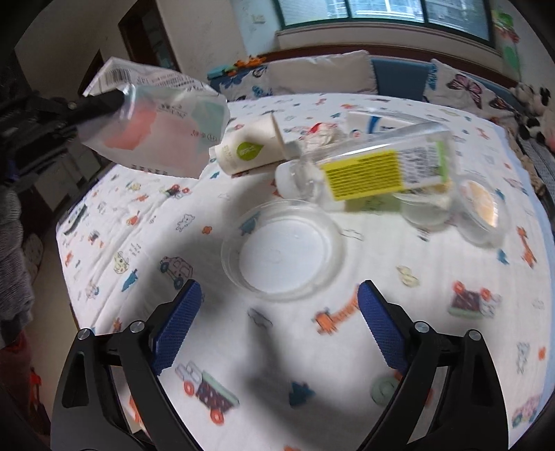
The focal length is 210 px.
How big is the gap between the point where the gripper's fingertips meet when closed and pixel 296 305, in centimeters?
3.0

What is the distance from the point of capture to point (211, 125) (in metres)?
0.171

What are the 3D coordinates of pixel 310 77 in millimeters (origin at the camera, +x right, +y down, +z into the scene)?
(169, -778, 934)

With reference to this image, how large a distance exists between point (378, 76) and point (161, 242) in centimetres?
123.6

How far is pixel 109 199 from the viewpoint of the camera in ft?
1.225

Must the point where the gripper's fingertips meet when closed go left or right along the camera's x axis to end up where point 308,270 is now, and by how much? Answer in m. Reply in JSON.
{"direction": "right", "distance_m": 0.022}

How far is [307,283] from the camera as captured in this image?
0.513 ft

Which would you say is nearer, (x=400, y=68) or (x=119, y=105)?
(x=119, y=105)

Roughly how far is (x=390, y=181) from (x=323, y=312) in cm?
10.9

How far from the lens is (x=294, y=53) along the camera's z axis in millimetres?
1205

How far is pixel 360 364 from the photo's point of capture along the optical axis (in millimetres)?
107

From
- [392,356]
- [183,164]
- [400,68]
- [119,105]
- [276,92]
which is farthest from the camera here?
[276,92]

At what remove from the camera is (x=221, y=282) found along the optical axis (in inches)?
6.81

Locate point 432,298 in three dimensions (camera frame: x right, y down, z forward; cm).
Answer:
(11.2, 5.4, 11.9)

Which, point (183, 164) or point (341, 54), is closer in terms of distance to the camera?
point (183, 164)

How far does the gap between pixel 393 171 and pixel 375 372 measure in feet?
0.462

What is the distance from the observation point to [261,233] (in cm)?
20.0

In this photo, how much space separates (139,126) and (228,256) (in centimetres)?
13.5

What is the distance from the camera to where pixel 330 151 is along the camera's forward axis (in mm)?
171

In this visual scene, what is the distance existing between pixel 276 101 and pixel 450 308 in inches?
22.59

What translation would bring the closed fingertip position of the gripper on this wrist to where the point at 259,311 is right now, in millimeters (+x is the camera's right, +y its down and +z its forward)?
(-16, 28, 20)

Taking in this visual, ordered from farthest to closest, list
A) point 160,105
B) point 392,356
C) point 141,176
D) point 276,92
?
point 276,92 → point 141,176 → point 160,105 → point 392,356

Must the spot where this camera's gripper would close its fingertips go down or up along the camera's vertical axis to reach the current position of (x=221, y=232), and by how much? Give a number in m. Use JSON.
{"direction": "up", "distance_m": 0.028}

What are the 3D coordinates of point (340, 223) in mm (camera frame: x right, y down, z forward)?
(55, 0, 187)

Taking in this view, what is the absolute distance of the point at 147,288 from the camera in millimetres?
185

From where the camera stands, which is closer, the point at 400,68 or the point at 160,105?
the point at 160,105

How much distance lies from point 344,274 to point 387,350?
8.6 cm
